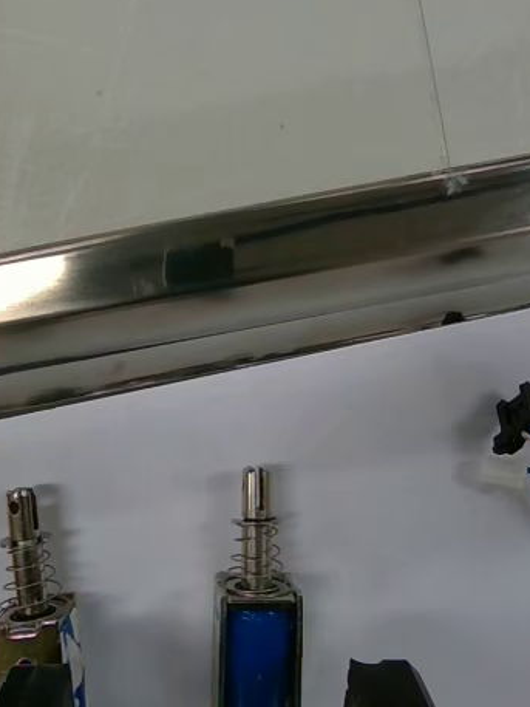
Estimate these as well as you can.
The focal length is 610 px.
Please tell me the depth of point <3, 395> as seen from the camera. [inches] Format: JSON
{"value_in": 4.5}
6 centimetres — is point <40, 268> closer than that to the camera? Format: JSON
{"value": false}
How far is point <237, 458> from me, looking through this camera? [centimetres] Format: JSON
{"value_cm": 12.3}
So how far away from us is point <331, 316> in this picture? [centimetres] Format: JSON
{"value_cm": 11.9}
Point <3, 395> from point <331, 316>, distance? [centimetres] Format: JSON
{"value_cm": 6.5}
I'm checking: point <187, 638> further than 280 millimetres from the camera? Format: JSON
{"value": false}
